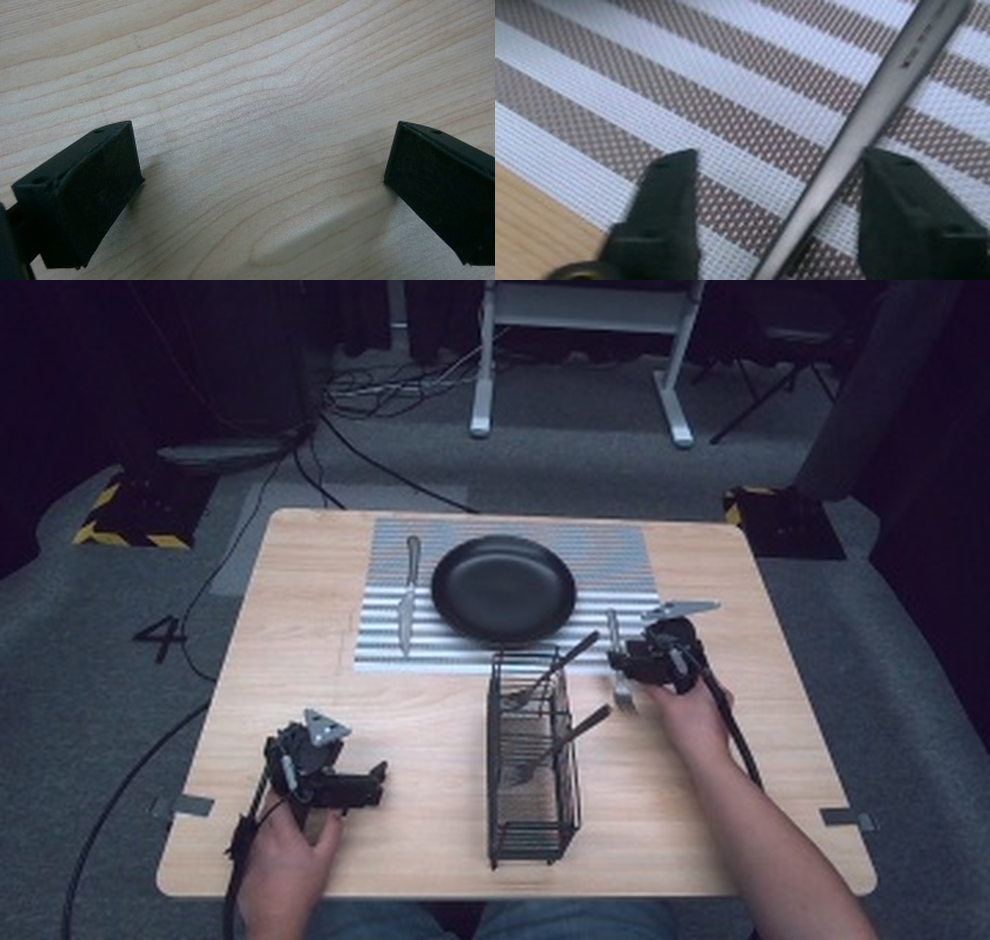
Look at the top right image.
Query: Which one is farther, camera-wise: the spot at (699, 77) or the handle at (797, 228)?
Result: The spot at (699, 77).
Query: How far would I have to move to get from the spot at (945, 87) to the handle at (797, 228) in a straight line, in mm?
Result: 59 millimetres.
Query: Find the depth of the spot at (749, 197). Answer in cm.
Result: 13.1 centimetres.
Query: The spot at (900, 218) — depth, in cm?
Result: 7.7 centimetres.
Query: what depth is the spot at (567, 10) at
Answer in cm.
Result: 16.4 centimetres.
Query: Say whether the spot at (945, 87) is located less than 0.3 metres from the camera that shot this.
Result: Yep.
